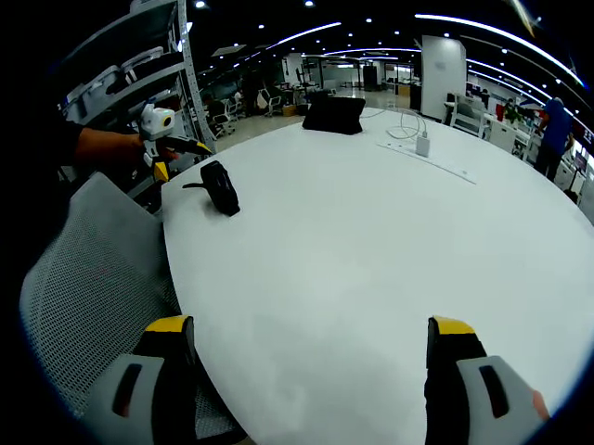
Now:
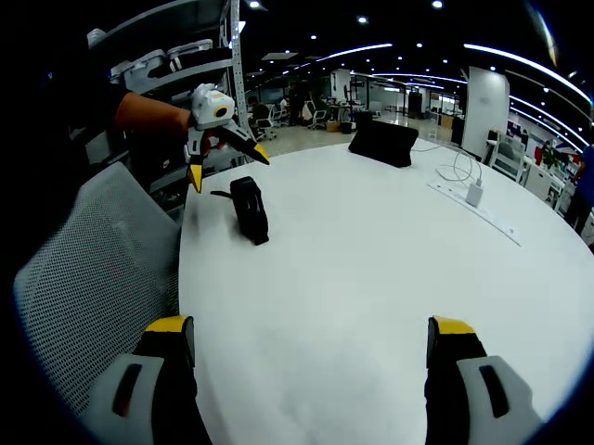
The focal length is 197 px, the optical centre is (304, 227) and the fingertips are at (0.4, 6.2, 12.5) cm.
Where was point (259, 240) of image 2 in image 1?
[232, 212]
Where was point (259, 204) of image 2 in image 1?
[227, 181]
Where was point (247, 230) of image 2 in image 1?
[220, 205]
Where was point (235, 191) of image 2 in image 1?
[205, 174]
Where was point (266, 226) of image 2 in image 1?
[236, 199]
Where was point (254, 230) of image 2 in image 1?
[227, 205]
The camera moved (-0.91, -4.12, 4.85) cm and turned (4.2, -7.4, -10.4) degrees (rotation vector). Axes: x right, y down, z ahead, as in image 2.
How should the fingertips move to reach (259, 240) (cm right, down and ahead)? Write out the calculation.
In image 1: (232, 212)
Lens distortion: too large to triangulate
Depth by eye: about 30.6 cm
Right of the camera: about -7.1 cm
Down from the camera: about 2.2 cm
From the fingertips = (right, down, depth) - fingertips = (-7.1, 2.2, 30.6) - (0.4, 6.2, 12.5) = (-7.5, -4.0, 18.1) cm
Between the fingers? no
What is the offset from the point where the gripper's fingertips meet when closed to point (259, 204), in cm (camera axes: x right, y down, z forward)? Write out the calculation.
In image 1: (227, 181)
Lens distortion: too large to triangulate
Depth by eye: about 29.8 cm
Right of the camera: about -7.0 cm
Down from the camera: about -3.6 cm
From the fingertips = (right, down, depth) - fingertips = (-7.0, -3.6, 29.8) - (0.4, 6.2, 12.5) = (-7.4, -9.8, 17.3) cm
Between the fingers? no
